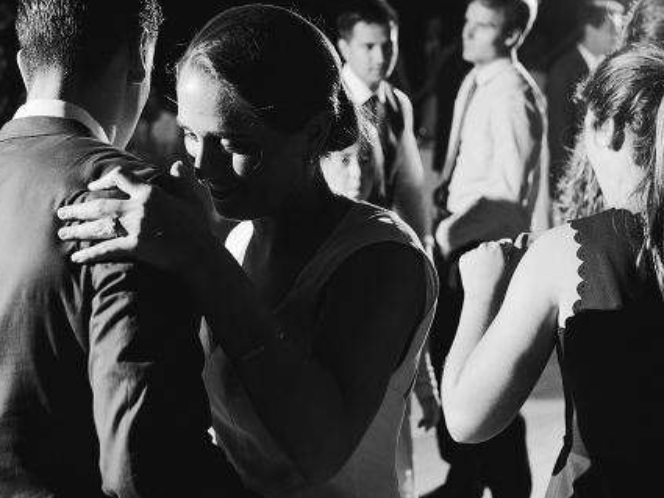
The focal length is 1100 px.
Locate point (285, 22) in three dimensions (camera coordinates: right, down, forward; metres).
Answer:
(-0.06, -0.30, 1.43)

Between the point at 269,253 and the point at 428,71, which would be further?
the point at 428,71

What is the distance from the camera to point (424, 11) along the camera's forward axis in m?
12.9

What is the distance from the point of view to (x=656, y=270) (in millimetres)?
1433

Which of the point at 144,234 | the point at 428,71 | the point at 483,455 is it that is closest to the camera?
the point at 144,234

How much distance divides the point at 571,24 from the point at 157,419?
12162 mm

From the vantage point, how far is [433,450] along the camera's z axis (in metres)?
4.35

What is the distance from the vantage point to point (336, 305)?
1.35 metres

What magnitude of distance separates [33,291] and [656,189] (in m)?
0.82

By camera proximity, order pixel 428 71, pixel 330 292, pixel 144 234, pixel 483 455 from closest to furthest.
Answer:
1. pixel 144 234
2. pixel 330 292
3. pixel 483 455
4. pixel 428 71

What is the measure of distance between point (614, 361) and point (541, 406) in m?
3.47

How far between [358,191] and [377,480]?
1709mm

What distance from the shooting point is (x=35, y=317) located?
3.87 ft

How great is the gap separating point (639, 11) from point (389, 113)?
1.09m

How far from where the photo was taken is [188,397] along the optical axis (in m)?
1.17

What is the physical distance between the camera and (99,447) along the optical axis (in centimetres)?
122

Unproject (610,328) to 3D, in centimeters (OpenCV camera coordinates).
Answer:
(36, 10, 144)

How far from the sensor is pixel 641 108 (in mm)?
1524

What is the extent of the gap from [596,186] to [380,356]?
22.3 inches

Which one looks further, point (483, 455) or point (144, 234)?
point (483, 455)

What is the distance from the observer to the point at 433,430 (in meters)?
4.40

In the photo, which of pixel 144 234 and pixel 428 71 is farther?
pixel 428 71

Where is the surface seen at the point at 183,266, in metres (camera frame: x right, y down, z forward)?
(-0.16, 0.02, 1.16)
